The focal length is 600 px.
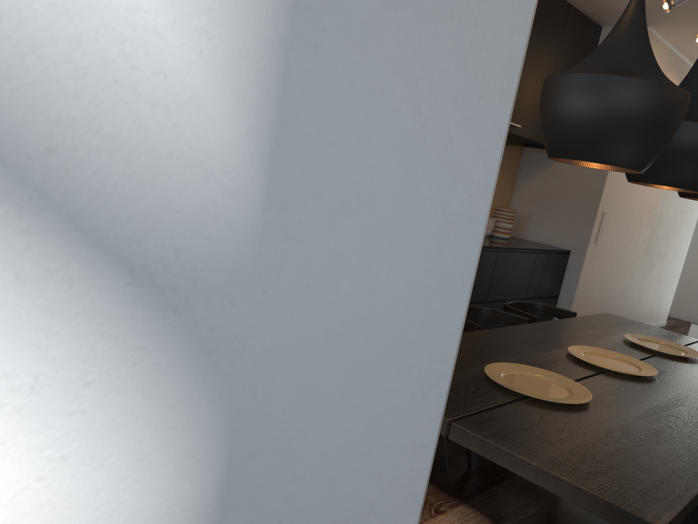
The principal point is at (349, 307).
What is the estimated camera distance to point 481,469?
9.43 ft

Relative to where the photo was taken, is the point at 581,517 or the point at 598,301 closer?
the point at 581,517

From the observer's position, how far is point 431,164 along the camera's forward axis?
242mm

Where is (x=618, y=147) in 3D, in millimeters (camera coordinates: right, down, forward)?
(751, -446, 1679)

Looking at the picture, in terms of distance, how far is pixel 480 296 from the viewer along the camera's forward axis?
4.53m

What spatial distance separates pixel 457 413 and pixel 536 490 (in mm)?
1353

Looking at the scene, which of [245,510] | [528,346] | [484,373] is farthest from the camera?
[528,346]

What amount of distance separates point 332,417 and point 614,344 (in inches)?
116

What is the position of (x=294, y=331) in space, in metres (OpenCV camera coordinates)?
(-0.02, 0.01, 0.21)

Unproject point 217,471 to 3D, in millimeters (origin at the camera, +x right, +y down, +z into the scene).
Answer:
(-45, 56, 207)

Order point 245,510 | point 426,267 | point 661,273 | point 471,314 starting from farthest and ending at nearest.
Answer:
1. point 661,273
2. point 471,314
3. point 426,267
4. point 245,510

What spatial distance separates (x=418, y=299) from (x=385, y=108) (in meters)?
0.08

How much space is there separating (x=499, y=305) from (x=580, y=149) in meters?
3.14

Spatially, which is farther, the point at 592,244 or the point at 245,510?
the point at 592,244

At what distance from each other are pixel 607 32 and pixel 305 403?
5.88 m

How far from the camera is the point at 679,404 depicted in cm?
212

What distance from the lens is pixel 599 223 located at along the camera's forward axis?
5363mm

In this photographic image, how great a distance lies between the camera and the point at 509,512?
2538 millimetres

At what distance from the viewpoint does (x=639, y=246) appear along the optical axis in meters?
6.25

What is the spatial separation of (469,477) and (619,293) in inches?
167

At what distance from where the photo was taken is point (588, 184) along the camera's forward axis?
17.4 ft

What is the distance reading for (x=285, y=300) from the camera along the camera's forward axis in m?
0.21

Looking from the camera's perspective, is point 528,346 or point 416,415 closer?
point 416,415
